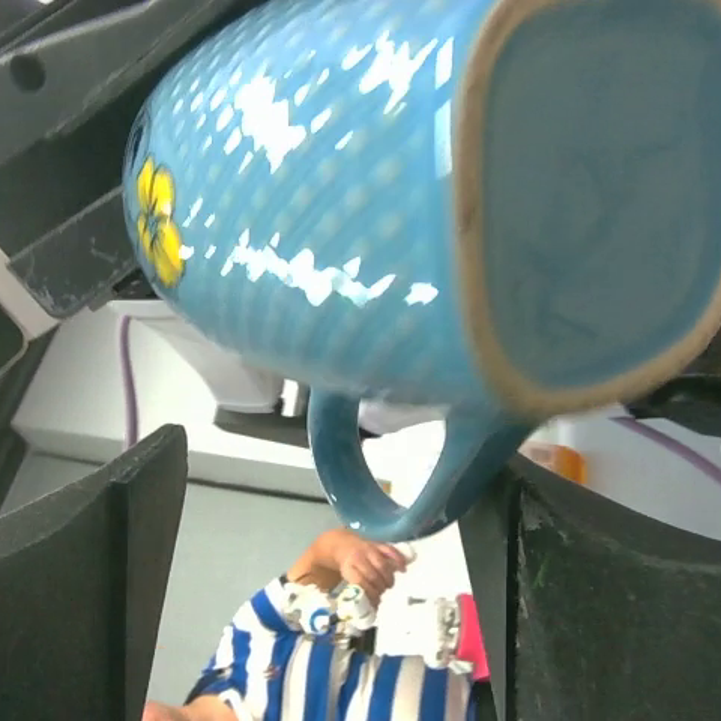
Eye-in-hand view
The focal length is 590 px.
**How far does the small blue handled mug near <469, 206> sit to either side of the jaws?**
0.016 meters right

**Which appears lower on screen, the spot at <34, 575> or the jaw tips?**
the spot at <34, 575>

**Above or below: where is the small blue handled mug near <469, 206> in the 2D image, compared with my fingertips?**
above

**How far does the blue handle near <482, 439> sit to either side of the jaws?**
0.026 meters right

